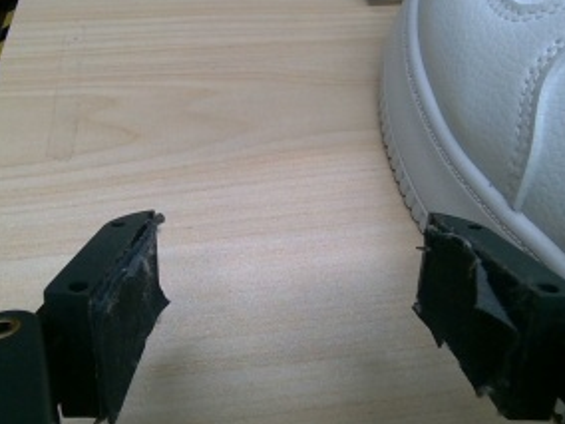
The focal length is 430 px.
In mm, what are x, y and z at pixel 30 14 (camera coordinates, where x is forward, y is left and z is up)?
(198, 120, 94)

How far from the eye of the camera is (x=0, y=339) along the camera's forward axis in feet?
0.191

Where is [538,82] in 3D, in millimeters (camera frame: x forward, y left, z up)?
(108, -61, 31)

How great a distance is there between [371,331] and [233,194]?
0.061m

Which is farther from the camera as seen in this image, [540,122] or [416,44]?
[416,44]

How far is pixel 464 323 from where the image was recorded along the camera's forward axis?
8.3 centimetres

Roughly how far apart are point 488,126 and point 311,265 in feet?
0.199

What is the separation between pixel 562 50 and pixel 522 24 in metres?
0.015

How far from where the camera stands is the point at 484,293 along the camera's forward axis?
0.077 m

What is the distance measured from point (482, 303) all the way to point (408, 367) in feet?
0.147

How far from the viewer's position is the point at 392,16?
21.7cm

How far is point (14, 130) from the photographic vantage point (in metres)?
0.153

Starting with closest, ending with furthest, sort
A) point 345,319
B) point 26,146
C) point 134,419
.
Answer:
point 134,419 < point 345,319 < point 26,146

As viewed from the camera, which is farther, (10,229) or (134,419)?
(10,229)

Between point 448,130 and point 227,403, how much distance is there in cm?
9.7

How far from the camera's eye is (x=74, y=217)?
13.3 centimetres

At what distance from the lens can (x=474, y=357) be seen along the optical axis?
8.1 centimetres

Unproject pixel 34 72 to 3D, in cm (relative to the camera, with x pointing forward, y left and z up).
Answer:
(17.3, 10.3, 5.8)

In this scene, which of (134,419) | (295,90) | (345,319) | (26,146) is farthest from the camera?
(295,90)

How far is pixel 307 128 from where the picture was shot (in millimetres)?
165

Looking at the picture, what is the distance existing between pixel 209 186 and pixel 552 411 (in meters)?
0.108

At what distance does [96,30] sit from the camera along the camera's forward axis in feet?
0.635

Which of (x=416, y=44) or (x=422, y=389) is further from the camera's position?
(x=416, y=44)
